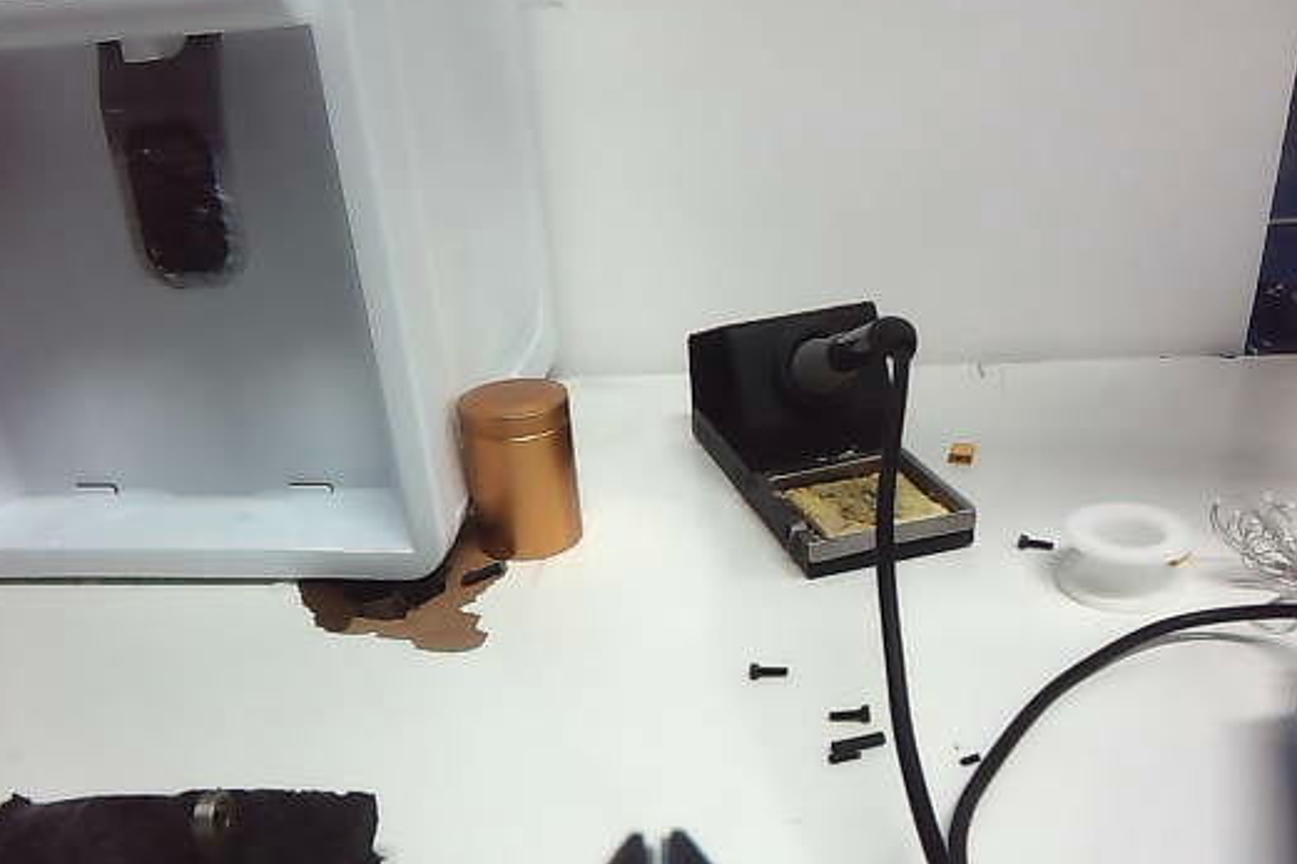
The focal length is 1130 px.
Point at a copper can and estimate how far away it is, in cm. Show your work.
Pixel: (519, 466)
Opposite edges: (510, 382), (529, 558)
Size in pixels = √((529 - 510)² + (558 - 382)²) = 177 px
Physical size ≈ 7.3 cm
Depth = focal length · physical size / size in pixels = 1130 · 7.3 / 177 = 46.6 cm
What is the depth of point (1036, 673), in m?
0.387
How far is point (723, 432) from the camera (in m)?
0.538
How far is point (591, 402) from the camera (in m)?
0.617
